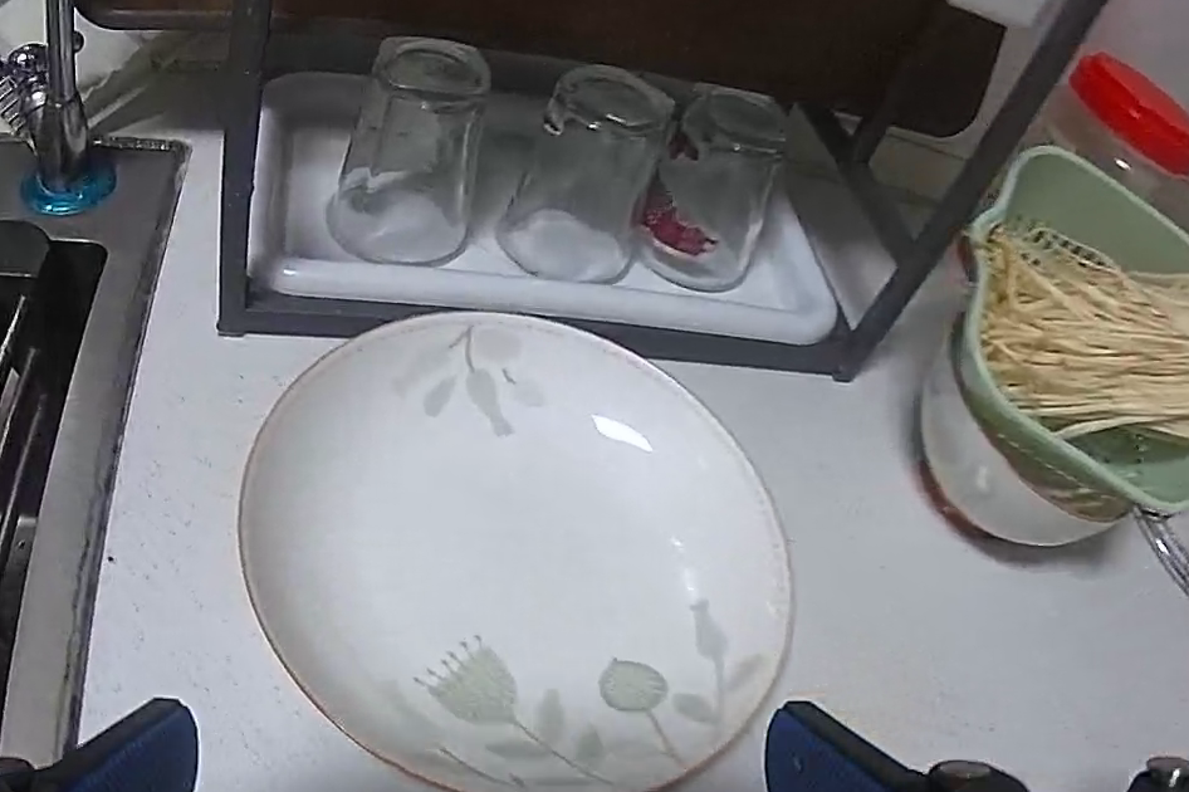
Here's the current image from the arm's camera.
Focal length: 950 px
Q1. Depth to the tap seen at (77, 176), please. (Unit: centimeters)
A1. 37.8cm

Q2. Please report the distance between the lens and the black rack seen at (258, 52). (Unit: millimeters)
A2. 254mm

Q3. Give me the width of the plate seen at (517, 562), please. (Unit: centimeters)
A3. 18.3cm

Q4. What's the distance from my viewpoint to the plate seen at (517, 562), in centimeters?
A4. 32.7cm

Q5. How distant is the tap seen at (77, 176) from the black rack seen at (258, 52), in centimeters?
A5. 17.0cm

